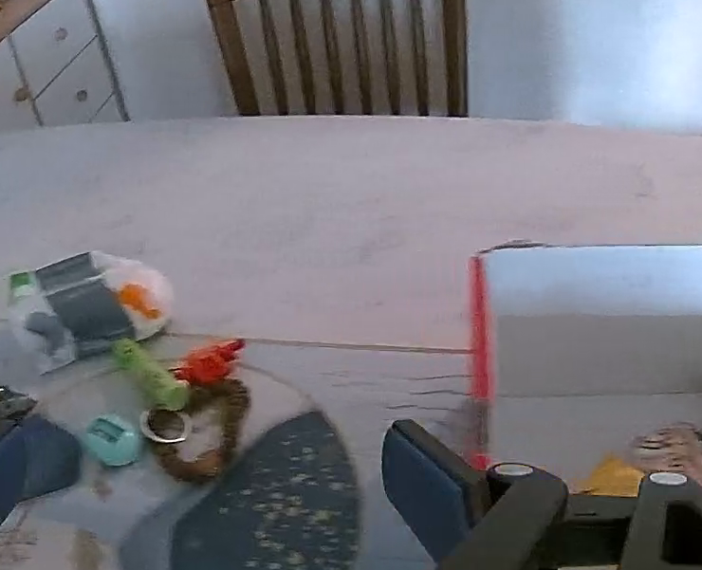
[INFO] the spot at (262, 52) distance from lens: 49 in.
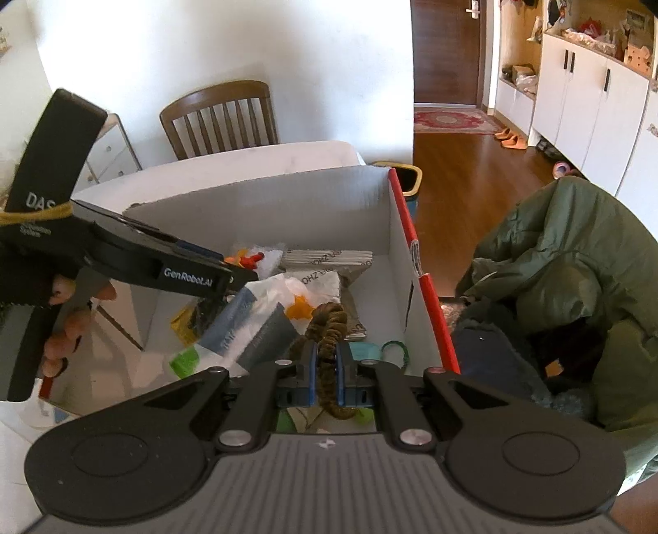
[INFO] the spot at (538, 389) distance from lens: 14 in.
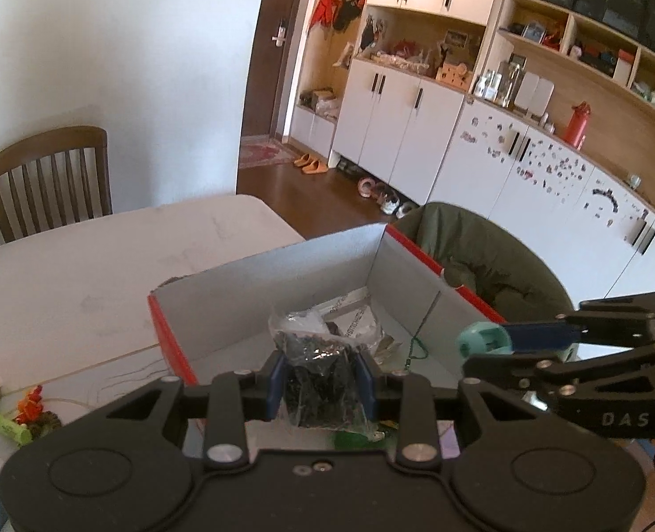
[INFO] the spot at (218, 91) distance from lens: 42 in.
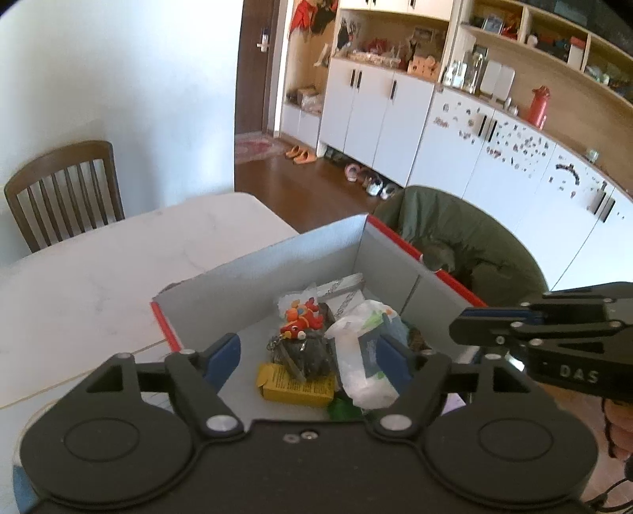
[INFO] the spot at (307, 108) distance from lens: 97 in.
